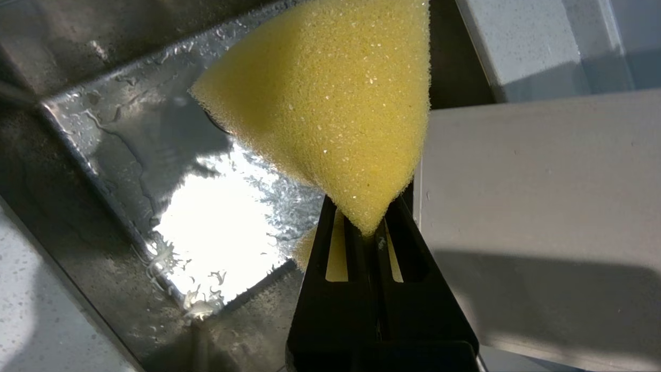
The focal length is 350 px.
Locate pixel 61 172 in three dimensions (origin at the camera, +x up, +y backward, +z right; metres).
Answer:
(0.018, -0.448, -0.349)

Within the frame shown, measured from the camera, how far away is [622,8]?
391 mm

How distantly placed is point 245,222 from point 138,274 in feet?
0.545

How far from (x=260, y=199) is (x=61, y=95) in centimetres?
30.4

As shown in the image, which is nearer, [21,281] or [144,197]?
[21,281]

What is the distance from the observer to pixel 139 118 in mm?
509

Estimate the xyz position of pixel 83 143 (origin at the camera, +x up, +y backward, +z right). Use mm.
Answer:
(59, -483, -345)

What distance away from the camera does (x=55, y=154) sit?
44.9cm

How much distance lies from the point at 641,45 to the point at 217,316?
65.4 centimetres

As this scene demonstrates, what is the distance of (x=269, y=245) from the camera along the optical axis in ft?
1.850

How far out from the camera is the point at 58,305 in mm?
276

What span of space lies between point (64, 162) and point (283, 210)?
12.21 inches

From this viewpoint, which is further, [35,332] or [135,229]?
[135,229]

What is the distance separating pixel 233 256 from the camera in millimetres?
542

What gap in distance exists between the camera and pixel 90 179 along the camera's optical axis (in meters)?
0.477

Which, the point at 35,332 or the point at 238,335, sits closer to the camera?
the point at 35,332

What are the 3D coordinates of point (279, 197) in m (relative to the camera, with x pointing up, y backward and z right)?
(-0.020, -0.590, -0.085)

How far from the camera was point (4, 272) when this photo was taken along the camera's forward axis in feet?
0.867

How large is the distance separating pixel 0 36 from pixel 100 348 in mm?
297

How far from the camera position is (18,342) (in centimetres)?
26.8
